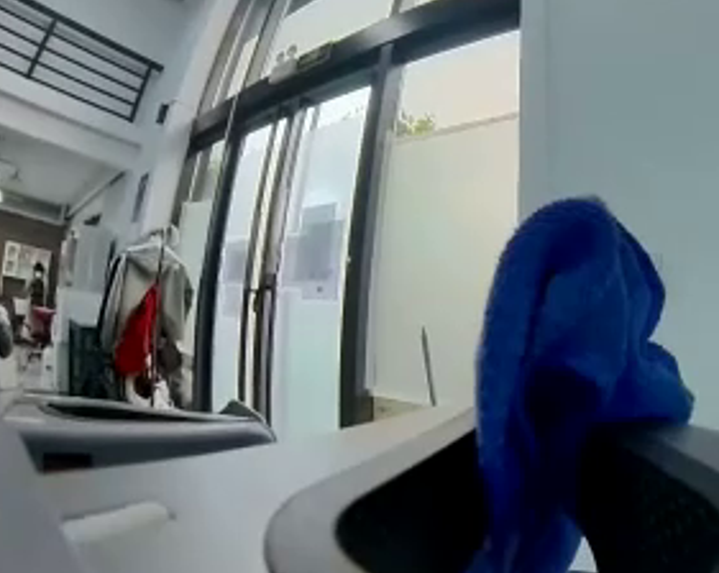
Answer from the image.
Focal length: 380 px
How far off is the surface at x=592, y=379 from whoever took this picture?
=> 0.07m
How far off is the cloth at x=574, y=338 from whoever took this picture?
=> 0.08m
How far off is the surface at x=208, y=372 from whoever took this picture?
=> 2.90m
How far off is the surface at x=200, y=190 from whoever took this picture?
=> 3.55m
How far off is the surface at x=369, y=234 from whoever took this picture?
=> 1.89m
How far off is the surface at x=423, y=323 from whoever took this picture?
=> 1.65m
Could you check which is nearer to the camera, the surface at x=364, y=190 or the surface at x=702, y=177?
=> The surface at x=702, y=177
